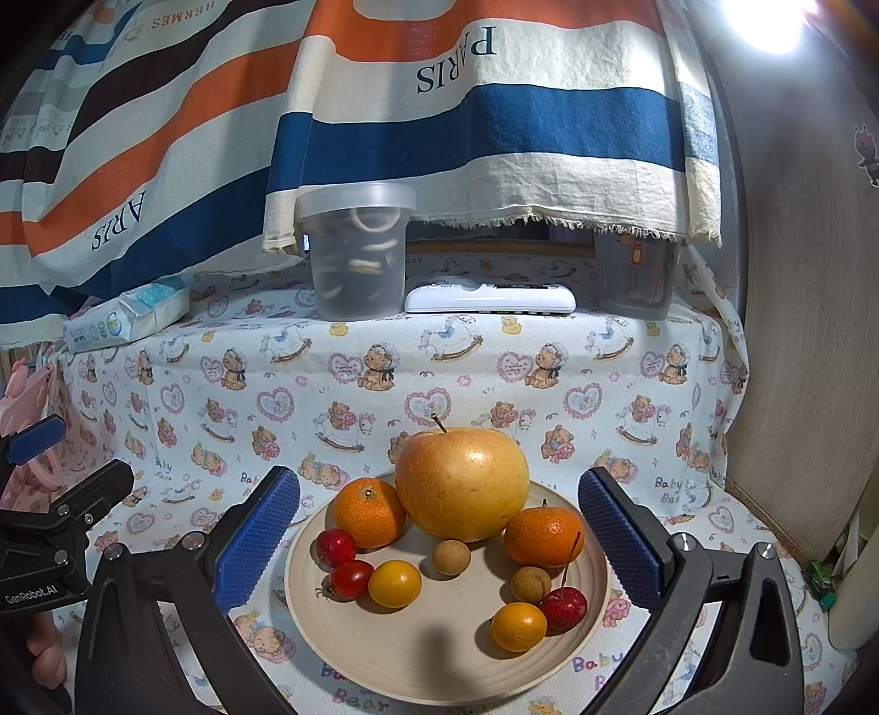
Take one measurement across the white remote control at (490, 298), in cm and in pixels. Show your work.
Physical span ≈ 13.9 cm
Opposite edges: (405, 298), (575, 299)
Span in the image = √((575 − 405)² + (299 − 298)²) = 170 px
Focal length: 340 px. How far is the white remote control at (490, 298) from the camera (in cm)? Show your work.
Distance from the camera = focal length × physical span ÷ span in the image = 340 × 13.9 ÷ 170 = 27.8 cm
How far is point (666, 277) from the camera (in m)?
0.242
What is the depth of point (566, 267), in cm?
37.9
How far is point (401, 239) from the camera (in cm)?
26.2
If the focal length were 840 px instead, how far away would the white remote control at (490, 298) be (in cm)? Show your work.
Distance from the camera = focal length × physical span ÷ span in the image = 840 × 13.9 ÷ 170 = 68.7 cm
